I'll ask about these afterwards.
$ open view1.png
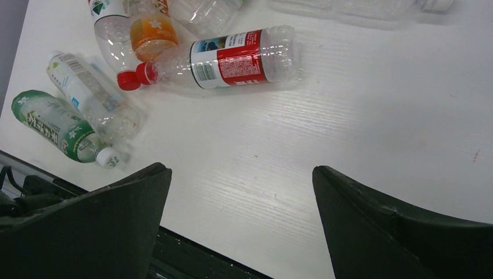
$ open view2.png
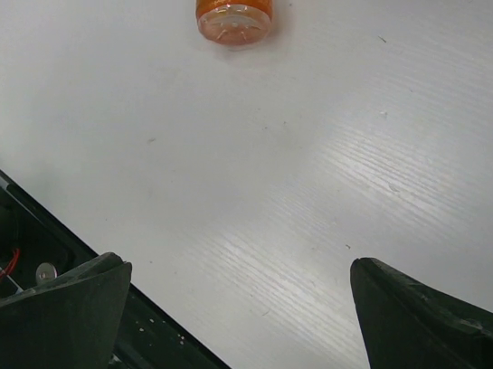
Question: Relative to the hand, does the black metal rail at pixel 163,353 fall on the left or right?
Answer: left

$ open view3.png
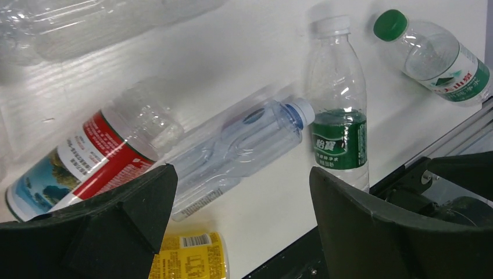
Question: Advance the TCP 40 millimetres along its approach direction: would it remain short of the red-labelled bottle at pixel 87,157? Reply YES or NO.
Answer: NO

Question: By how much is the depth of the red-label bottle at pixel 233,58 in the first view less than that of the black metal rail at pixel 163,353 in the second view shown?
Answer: 76 millimetres

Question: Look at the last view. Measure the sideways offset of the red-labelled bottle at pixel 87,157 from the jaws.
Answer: left: 113 millimetres

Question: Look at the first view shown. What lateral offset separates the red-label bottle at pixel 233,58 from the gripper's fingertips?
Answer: left: 12 millimetres

